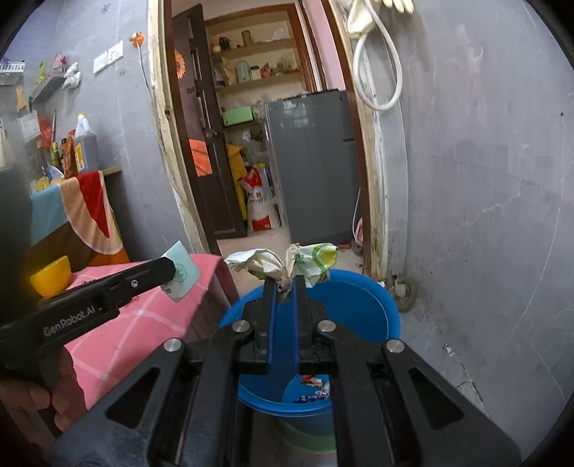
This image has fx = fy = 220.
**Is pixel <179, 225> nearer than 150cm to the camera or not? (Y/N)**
Y

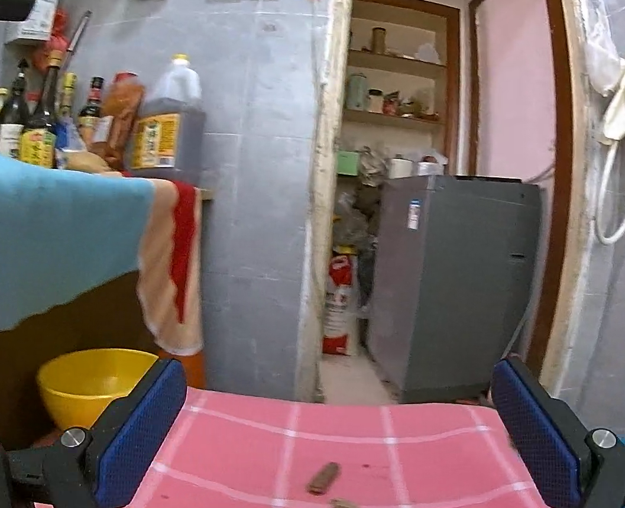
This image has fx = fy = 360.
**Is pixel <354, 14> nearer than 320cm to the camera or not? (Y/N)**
Y

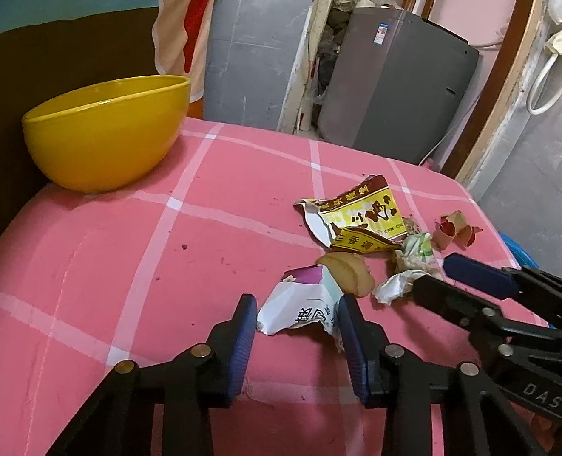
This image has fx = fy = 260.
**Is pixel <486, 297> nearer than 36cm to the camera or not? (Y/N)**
Y

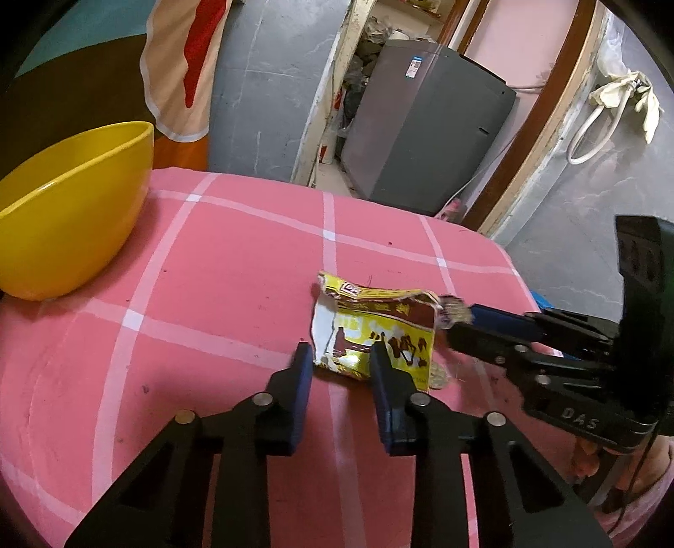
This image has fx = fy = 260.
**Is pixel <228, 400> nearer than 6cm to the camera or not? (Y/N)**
N

